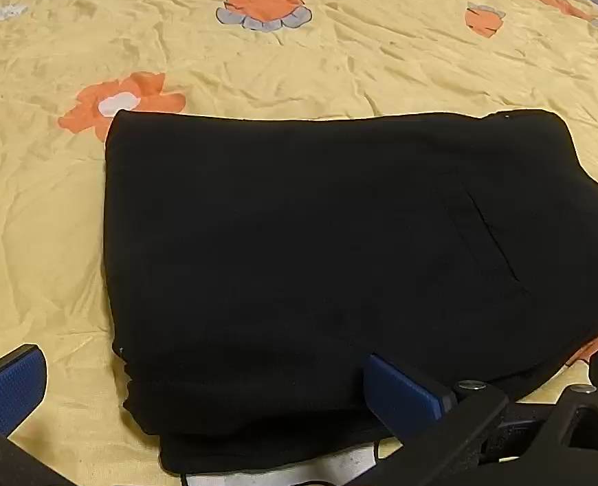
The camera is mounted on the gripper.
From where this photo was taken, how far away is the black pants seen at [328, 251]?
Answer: 25.6 cm
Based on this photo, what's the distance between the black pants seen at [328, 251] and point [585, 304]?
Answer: 13.9 cm
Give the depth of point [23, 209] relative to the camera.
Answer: 27.8 cm
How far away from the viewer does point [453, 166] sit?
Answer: 30.7 cm
